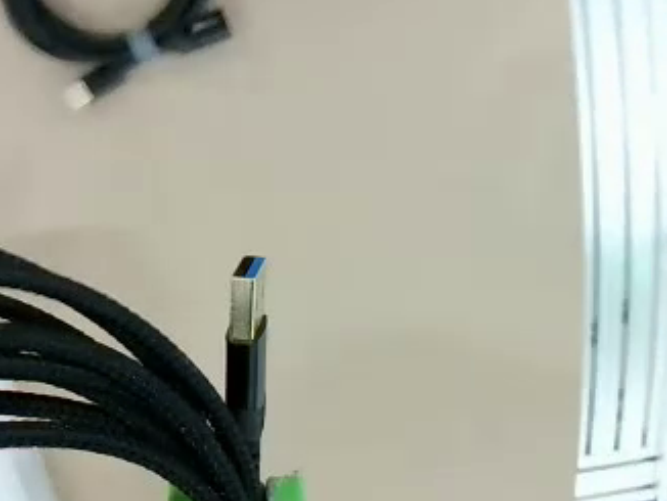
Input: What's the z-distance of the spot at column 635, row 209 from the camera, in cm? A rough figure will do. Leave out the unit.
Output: 59
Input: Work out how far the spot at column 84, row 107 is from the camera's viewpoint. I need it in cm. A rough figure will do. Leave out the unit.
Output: 39
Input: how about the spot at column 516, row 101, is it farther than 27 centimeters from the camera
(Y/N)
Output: Y.
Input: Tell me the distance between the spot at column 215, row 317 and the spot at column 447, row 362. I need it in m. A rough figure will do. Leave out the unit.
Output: 0.14
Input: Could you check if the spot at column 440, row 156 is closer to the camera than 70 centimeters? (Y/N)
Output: Y.
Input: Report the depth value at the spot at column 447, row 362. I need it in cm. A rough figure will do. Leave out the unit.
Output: 45
